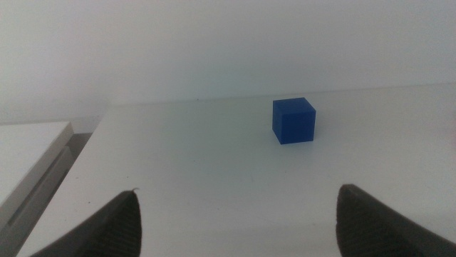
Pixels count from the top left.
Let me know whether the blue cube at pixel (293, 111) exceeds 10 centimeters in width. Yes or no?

no

